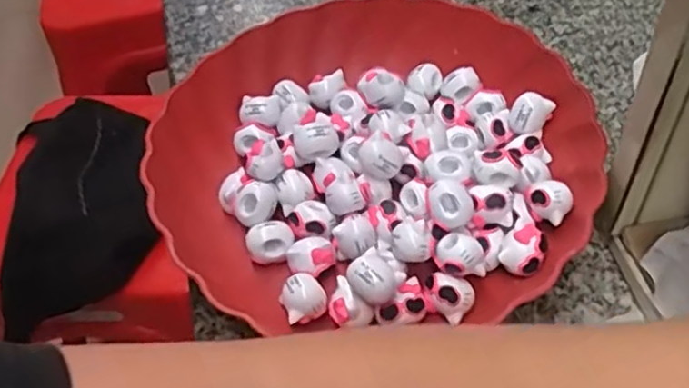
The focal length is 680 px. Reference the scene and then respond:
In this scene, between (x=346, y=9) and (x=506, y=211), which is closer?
(x=506, y=211)

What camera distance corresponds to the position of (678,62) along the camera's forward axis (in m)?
0.258

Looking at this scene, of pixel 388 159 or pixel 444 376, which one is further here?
pixel 388 159

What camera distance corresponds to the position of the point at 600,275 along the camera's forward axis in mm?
359

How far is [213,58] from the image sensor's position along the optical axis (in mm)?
429

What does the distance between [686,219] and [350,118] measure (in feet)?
0.660

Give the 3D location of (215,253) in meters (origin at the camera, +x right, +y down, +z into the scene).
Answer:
(-0.072, 0.033, 0.387)

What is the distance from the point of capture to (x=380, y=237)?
367mm

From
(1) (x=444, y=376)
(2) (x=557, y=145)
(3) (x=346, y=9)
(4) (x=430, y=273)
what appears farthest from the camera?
(3) (x=346, y=9)

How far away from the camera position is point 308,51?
17.67 inches

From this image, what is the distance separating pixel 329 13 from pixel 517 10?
160 mm

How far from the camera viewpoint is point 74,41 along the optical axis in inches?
41.37

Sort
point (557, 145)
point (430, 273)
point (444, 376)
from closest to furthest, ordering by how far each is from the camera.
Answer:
1. point (444, 376)
2. point (430, 273)
3. point (557, 145)

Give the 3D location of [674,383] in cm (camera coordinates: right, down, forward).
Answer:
(11.5, 6.6, 23.2)

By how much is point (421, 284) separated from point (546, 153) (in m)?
0.117

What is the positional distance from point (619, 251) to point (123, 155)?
598 millimetres

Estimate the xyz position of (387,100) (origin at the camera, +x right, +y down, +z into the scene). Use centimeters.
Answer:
(2.7, -5.9, 41.9)

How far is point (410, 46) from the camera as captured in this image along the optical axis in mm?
452

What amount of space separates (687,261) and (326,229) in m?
0.187

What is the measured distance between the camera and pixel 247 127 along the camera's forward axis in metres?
0.419

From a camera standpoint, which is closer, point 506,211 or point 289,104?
point 506,211

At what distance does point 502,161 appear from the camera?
357 millimetres

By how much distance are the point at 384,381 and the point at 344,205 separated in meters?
0.146
